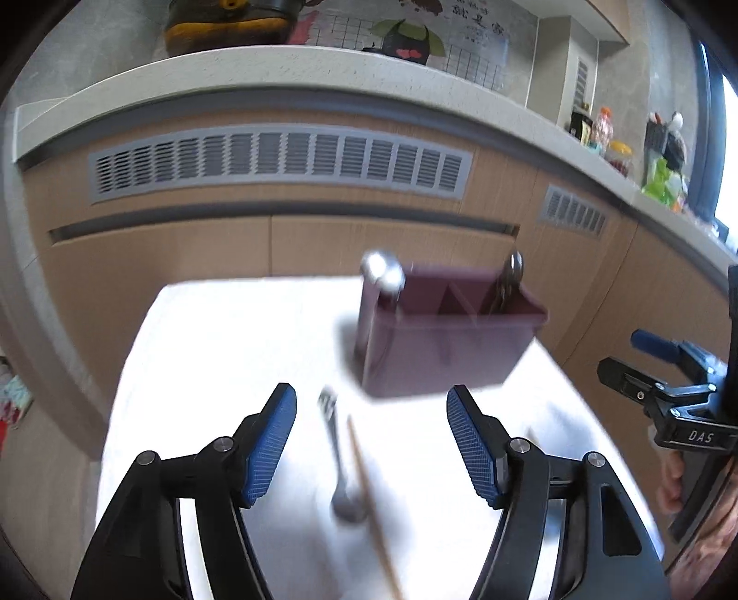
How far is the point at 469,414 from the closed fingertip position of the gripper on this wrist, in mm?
54

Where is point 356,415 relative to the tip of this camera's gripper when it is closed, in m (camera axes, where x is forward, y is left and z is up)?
(0.121, 0.012, -0.061)

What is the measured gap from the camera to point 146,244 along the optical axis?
321mm

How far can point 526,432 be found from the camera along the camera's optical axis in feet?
0.83

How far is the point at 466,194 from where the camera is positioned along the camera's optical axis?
0.41 metres

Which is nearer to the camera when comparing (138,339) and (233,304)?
(138,339)

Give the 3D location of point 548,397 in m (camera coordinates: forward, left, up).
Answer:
(0.296, -0.226, -0.108)

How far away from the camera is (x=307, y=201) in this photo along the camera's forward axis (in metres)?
0.36

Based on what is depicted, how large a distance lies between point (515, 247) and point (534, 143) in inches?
8.36

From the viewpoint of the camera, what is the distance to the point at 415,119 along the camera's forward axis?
0.32 m

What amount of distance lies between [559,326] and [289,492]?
0.84 metres

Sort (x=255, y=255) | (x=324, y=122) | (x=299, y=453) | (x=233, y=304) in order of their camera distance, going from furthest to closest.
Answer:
(x=255, y=255) > (x=233, y=304) > (x=324, y=122) > (x=299, y=453)

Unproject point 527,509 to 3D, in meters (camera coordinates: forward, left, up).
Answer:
(0.046, -0.037, -0.046)

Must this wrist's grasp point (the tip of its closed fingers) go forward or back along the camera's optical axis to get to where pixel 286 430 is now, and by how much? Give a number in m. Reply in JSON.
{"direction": "back", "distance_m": 0.033}

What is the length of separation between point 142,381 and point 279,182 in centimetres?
29.3

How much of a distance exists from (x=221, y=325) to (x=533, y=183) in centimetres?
55.2

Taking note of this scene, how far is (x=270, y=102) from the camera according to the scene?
26.5cm

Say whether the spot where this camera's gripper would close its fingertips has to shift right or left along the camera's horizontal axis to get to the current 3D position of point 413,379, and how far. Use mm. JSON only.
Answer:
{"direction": "right", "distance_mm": 40}

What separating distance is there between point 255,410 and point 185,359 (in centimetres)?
10.5

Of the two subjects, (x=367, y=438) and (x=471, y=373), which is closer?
(x=367, y=438)

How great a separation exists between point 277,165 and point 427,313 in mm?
263

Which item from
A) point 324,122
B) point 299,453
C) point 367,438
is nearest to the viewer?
point 299,453

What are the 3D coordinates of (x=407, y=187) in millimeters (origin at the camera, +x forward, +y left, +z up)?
(381, -54, 181)

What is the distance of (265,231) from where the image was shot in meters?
0.37

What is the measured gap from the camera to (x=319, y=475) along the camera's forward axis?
0.648ft

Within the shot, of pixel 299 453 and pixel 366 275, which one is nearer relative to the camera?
pixel 299 453

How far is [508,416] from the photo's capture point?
0.882ft
